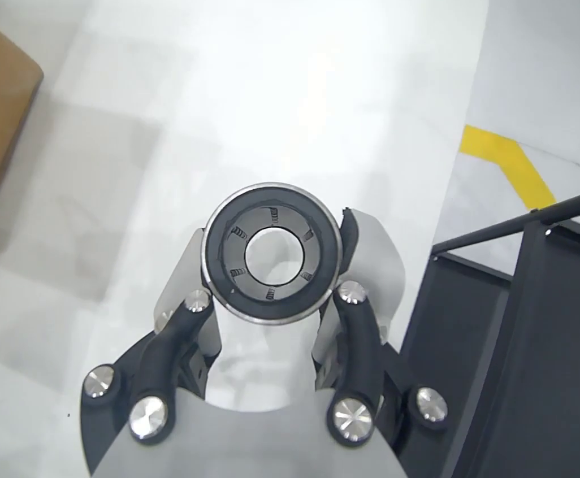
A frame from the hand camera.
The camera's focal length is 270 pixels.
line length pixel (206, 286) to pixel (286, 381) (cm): 12.4
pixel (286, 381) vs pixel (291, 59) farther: pixel (291, 59)
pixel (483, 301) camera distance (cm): 74.8
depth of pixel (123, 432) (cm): 5.4
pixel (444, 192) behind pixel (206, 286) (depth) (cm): 10.4
